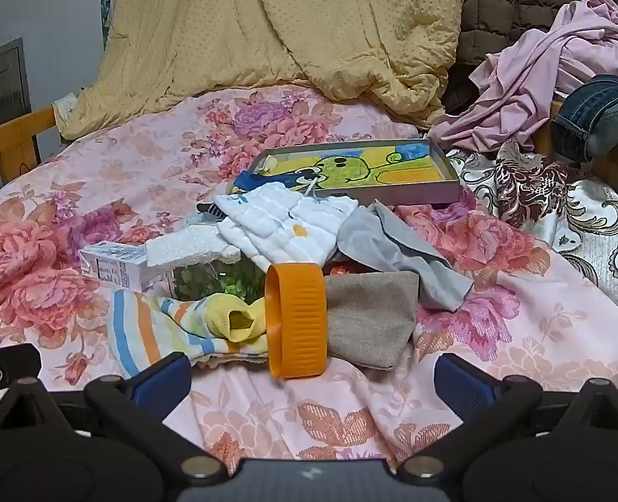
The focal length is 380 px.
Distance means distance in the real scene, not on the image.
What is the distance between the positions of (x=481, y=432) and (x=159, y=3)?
55.97 inches

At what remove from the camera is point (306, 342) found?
29.1 cm

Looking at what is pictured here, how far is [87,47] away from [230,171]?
1.118 metres

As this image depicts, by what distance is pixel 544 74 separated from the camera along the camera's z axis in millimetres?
532

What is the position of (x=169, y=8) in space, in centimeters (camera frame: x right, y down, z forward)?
(-46.4, -81.0, 101.9)

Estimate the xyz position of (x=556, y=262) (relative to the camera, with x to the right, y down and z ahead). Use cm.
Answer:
(24.8, 1.0, 32.4)

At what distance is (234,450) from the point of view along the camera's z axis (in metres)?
0.239

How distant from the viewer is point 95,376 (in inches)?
10.25

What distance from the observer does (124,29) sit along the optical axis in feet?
3.425

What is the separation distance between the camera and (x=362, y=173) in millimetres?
682

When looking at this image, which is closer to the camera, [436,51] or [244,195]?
[244,195]

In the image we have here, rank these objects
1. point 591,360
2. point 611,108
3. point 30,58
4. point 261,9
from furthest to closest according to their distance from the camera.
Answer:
point 30,58
point 261,9
point 611,108
point 591,360

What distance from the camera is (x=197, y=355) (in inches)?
11.02

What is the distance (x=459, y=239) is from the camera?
449 mm

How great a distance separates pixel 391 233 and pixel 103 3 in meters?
1.529

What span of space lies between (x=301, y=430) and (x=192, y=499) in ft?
0.759

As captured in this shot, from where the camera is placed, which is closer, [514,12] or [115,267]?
[115,267]

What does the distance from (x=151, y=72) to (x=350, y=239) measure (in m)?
0.972

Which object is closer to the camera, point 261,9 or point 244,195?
point 244,195

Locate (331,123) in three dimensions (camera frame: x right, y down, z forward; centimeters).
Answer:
(5.1, -29.2, 83.9)

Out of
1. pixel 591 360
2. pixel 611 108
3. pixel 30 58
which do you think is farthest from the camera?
pixel 30 58

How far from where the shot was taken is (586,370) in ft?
0.794

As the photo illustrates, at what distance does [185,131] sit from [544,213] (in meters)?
0.740
